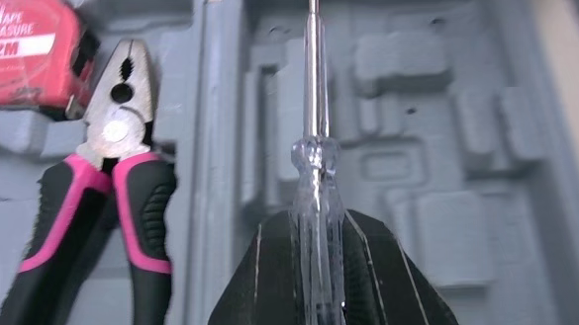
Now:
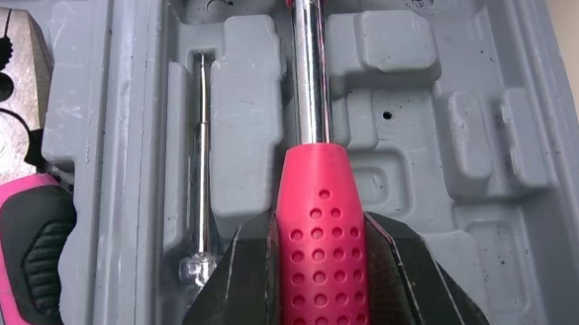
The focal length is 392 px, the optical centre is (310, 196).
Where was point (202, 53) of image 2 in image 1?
[267, 67]
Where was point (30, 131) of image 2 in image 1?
[145, 122]
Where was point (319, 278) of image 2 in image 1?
moved
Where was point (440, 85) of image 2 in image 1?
[453, 87]
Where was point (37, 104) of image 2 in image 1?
[150, 103]
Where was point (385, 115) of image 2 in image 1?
[409, 110]
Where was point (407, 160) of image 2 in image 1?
[427, 144]
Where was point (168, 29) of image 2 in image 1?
[243, 49]
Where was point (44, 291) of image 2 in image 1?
[154, 234]
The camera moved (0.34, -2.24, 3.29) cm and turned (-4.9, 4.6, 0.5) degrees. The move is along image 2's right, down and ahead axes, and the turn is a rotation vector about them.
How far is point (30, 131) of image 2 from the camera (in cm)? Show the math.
Match in image 1: (145, 122)
Lens distortion: small
Without the rotation = (145, 122) rotated by (4.9, -4.6, -0.5) degrees = (102, 85)
Shift in x = 102 − 30 = 72 px
Pixels from centre = 102 − 310 = -208 px
Depth = (focal length × move right − pixels from centre × move ahead) / shift = (392 × 0.34 − (-208) × 3.29) / 72 = (133.28 − (-684.32)) / 72 = 817.6 / 72 = 11.4 cm
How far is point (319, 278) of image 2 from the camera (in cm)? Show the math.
Match in image 1: it moved, so can't triangulate
Estimated depth ≈ 8.6 cm
